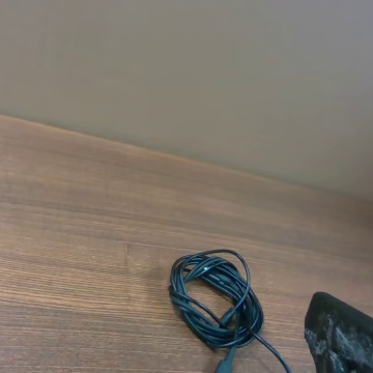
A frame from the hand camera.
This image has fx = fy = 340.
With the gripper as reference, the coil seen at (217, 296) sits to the right.
